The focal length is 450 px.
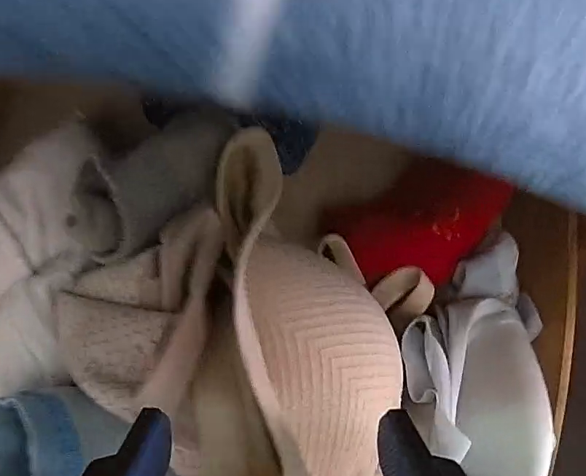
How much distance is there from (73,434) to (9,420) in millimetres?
35

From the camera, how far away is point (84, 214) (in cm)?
16.0

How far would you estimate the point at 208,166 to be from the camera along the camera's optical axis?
179 mm

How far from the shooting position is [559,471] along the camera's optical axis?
13.08 inches

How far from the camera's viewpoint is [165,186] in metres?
0.168

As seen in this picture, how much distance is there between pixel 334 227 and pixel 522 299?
5.42 inches

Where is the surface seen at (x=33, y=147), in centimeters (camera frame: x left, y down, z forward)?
(11.7, -4.5, 17.9)

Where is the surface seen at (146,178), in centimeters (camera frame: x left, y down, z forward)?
(5.5, -2.4, 16.4)

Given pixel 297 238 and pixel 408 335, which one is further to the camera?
pixel 297 238

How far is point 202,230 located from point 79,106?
13.3 centimetres

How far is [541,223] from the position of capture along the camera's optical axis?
282 mm

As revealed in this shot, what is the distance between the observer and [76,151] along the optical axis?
185mm

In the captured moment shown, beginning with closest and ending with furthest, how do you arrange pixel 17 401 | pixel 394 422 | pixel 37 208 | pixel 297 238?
pixel 394 422 < pixel 17 401 < pixel 37 208 < pixel 297 238

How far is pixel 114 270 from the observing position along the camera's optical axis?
0.167m

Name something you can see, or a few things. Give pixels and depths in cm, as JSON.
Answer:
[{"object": "light blue rolled cuff", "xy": [36, 442], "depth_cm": 12.9}]

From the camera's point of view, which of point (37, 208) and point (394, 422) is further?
point (37, 208)

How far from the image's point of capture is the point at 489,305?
0.219 metres
